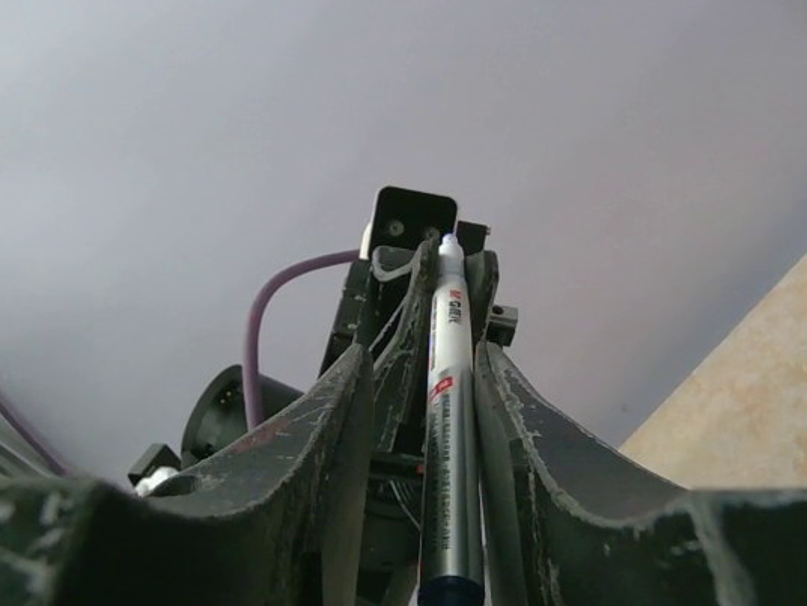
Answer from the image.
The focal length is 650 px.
The sideways correction needed to align the end effector with the marker at column 449, row 358 is 0.5cm right.
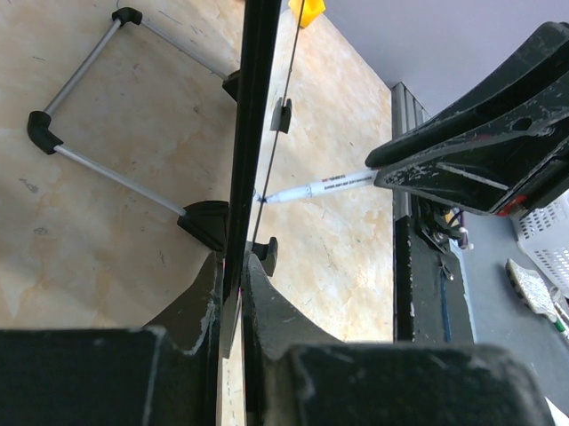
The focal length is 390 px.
The sideways correction needed to align the end effector with the white marker at column 358, row 179 is 8.0cm right.
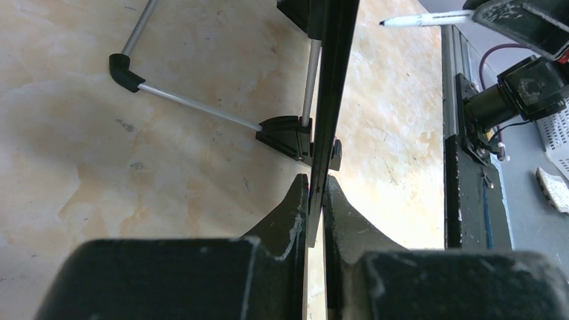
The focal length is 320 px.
The sideways correction needed to align the end effector with the white marker at column 456, row 17 is 10.9cm right.
